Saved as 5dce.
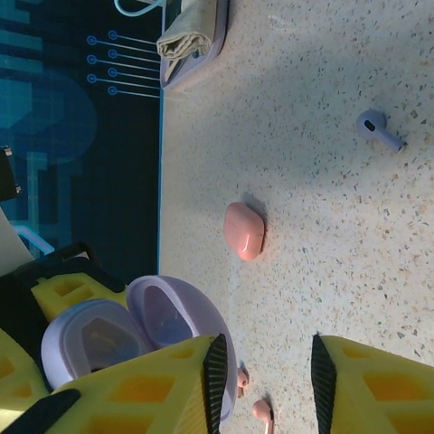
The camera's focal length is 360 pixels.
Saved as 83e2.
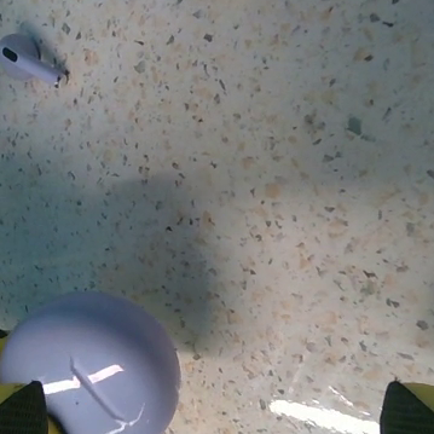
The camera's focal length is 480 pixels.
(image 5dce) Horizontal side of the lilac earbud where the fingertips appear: left
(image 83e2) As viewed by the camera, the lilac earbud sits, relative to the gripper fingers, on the left.
